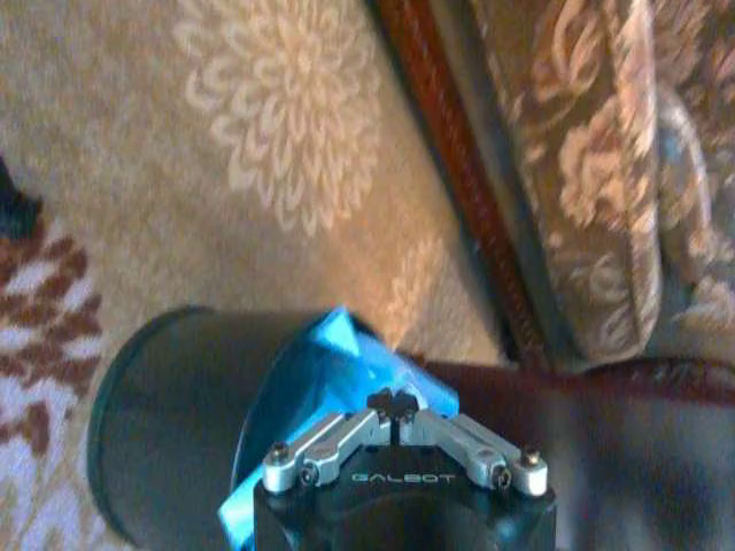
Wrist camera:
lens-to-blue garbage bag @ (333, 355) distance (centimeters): 32.1
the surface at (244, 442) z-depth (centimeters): 26.1
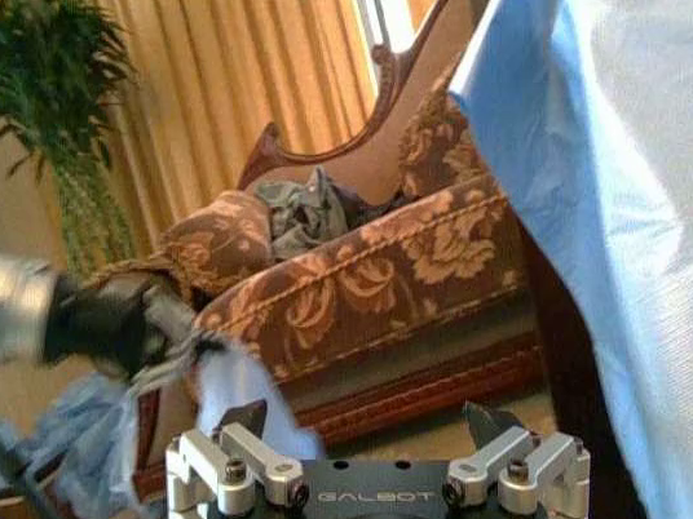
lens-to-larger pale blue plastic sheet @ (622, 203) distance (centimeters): 19.9
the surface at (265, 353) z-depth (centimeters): 107.1
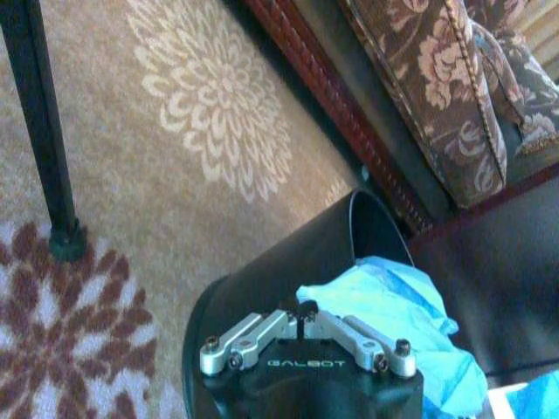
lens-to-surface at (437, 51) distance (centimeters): 69.7
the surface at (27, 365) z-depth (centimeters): 26.3
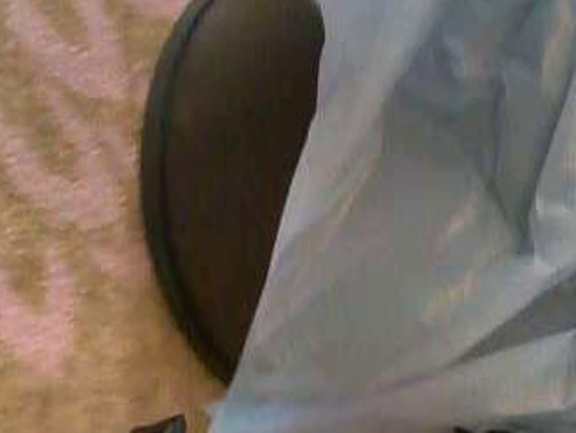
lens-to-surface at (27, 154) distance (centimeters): 31.2
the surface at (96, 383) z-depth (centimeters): 32.8
